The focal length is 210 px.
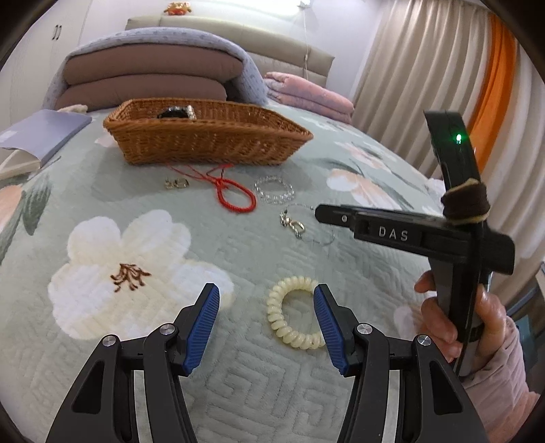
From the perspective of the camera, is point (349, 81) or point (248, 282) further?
point (349, 81)

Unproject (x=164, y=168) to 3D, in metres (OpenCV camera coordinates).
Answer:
(-0.127, -0.079, 0.227)

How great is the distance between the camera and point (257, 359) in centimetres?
10.8

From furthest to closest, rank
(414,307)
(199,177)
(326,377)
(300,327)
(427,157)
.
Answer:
(427,157)
(199,177)
(414,307)
(300,327)
(326,377)

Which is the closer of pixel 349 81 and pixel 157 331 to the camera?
pixel 157 331

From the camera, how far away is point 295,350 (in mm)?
118

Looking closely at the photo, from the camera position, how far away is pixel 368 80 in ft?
5.37

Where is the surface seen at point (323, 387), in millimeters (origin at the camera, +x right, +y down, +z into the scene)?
(34, 95, 102)

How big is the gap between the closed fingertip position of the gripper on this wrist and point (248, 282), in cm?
2.4

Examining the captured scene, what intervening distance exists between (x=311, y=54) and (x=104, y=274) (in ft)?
7.17

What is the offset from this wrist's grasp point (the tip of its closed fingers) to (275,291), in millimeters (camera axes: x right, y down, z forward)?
(5, 5, 10)

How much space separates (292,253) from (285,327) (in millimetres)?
75

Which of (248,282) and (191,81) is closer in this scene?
(248,282)

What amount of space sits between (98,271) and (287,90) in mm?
1403

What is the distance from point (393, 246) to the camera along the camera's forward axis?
116 mm

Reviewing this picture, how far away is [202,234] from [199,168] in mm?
115

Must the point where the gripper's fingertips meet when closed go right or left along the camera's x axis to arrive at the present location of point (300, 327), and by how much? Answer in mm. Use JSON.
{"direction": "right", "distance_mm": 22}

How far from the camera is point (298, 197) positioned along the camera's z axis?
0.852 ft

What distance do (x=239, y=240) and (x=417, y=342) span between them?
0.15 m

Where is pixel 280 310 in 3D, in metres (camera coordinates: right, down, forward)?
(0.008, 0.050, 0.131)

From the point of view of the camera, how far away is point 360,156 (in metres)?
0.58

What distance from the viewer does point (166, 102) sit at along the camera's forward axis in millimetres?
293

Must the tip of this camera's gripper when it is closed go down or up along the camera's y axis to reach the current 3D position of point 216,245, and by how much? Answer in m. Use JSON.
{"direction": "up", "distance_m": 0.025}

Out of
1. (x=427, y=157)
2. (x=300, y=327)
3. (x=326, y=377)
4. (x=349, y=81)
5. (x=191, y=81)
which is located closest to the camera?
(x=326, y=377)

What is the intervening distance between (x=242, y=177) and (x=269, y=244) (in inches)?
4.54

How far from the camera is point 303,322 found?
13.5cm

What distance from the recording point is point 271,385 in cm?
9.7
